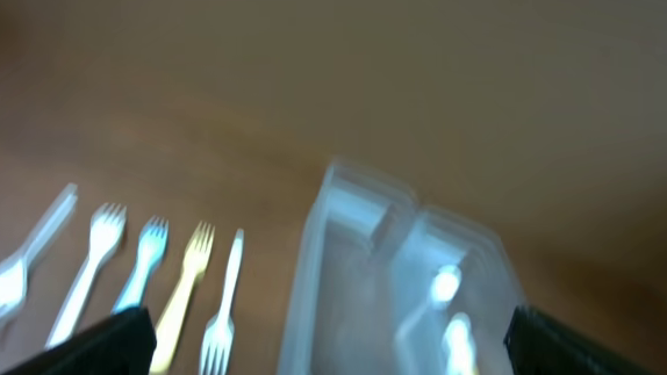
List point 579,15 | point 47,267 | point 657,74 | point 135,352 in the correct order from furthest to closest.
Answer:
point 657,74 → point 579,15 → point 47,267 → point 135,352

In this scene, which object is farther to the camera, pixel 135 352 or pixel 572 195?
pixel 572 195

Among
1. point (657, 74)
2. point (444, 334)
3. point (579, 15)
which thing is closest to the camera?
point (444, 334)

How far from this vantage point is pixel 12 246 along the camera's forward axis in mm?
344

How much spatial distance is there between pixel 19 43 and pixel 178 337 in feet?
1.718

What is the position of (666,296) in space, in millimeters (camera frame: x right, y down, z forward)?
(822, 270, 918)

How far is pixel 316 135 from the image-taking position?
70.3 cm

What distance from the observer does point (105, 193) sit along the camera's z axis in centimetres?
43.1

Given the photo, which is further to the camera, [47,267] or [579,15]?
[579,15]

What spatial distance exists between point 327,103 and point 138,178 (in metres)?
0.330

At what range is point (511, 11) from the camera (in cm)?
55.4

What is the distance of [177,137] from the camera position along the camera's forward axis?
1.832ft

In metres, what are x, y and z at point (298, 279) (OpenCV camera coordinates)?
(-0.043, 0.112, 0.460)

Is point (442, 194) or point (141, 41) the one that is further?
point (442, 194)

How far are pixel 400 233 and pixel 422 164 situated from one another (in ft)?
0.763

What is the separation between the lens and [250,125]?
26.15 inches

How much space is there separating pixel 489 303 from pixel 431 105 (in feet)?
1.107

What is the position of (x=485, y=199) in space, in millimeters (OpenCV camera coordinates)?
(313, 24, 776)

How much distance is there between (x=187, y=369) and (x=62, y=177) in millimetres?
263

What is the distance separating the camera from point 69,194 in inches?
16.11

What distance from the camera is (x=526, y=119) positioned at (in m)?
0.660

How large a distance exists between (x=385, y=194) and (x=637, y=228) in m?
0.654

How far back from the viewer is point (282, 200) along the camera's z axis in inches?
21.99
